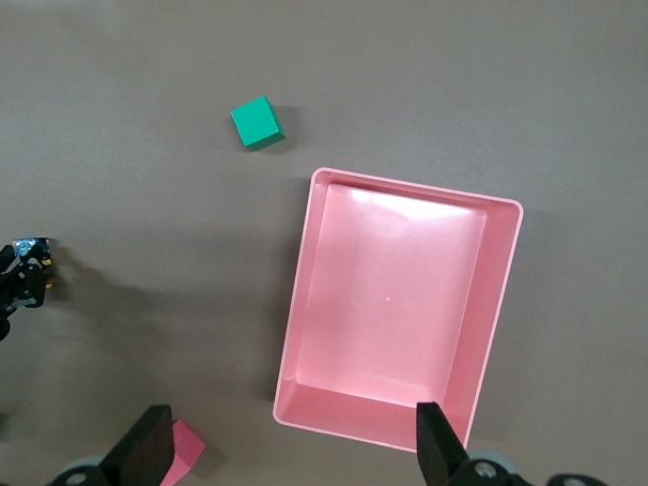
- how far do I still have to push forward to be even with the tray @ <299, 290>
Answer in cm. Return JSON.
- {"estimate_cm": 36.2}
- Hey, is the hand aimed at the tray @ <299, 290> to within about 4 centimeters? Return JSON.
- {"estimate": true}
